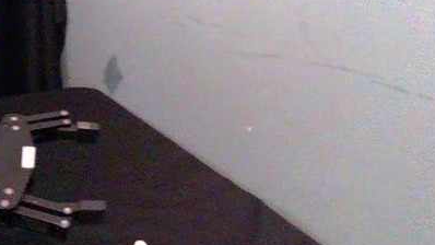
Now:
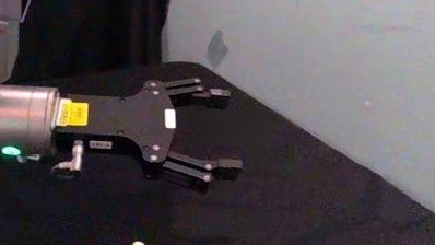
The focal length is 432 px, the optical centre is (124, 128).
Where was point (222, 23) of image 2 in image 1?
[116, 48]
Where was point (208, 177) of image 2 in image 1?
[66, 223]
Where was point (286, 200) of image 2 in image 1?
[171, 233]
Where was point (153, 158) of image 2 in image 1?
[4, 203]
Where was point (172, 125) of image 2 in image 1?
[29, 164]
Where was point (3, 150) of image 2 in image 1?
out of view
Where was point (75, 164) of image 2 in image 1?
out of view
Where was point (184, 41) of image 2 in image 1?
[82, 65]
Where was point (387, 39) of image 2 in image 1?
[262, 67]
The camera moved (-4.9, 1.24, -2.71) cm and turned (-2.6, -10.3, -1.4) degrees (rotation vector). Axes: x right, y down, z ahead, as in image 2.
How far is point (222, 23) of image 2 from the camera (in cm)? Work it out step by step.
Same point in image 1: (116, 48)
Lens distortion: small
With the camera's turn undone = (116, 48) rotated by (2.6, 10.3, 1.4) degrees = (197, 27)
Shift in x = 197 - 222 = -25 px
Pixels from centre = 197 - 124 = 73 px
Depth = (focal length * move right - pixels from centre * move ahead) / shift = (432 * (-4.9) - 73 * (-2.71)) / (-25) = (-2116.8 - (-197.83)) / (-25) = -1918.97 / (-25) = 76.8 cm
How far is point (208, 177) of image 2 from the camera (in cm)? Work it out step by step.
Same point in image 1: (66, 223)
Lens distortion: small
With the camera's turn undone = (66, 223) rotated by (2.6, 10.3, 1.4) degrees = (142, 201)
Shift in x = 142 - 208 = -66 px
Pixels from centre = 142 - 124 = 18 px
Depth = (focal length * move right - pixels from centre * move ahead) / shift = (432 * (-4.9) - 18 * (-2.71)) / (-66) = (-2116.8 - (-48.78)) / (-66) = -2068.02 / (-66) = 31.3 cm
